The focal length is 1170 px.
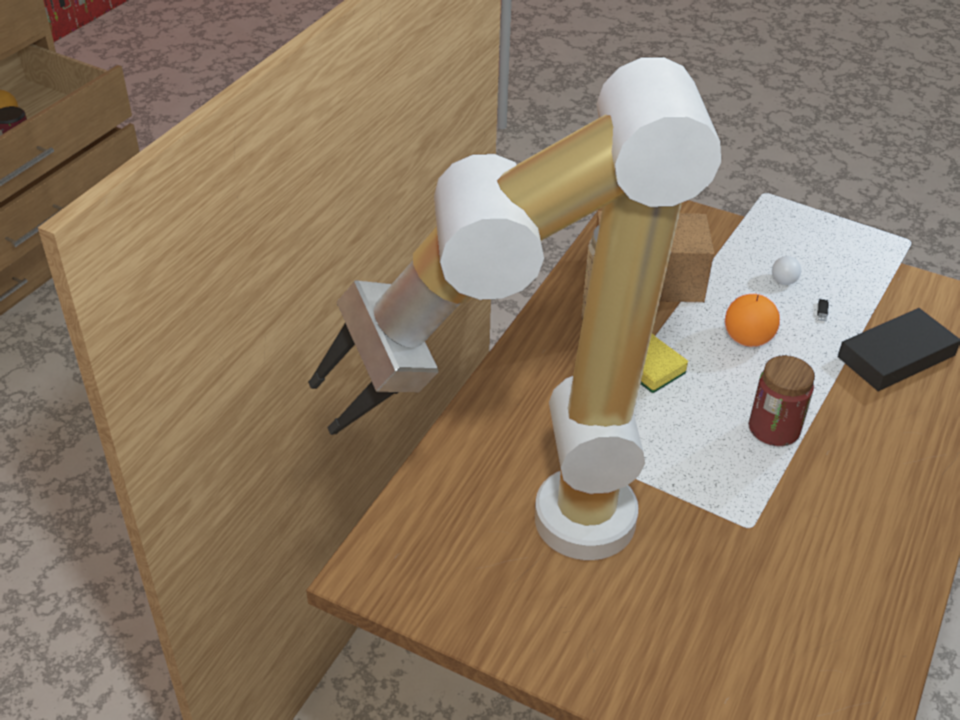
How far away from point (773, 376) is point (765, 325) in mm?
168

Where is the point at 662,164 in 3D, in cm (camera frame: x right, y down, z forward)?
(15.6, -16.7, 100.3)

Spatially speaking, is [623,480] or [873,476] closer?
[623,480]

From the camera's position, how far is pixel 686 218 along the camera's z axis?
1.702 metres

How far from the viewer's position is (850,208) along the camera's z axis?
10.563 feet

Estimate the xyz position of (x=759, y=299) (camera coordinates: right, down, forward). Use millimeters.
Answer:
(382, -83, 1604)

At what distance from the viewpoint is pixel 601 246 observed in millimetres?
1109

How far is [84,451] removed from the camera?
8.245ft

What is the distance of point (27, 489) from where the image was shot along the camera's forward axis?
2433 mm

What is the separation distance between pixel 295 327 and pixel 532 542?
46.0cm

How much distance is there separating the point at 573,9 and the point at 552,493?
3.009 meters

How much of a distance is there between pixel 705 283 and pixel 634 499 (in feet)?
1.399

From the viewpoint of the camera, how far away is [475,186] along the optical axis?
3.426 feet

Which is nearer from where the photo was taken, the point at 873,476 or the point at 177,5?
the point at 873,476

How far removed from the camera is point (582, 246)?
179.9 cm

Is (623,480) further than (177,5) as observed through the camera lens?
No

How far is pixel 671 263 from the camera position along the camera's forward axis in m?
1.656

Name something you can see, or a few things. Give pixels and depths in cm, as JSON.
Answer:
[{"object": "plug", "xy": [822, 309], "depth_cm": 168.6}, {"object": "ball", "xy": [786, 270], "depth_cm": 170.9}]
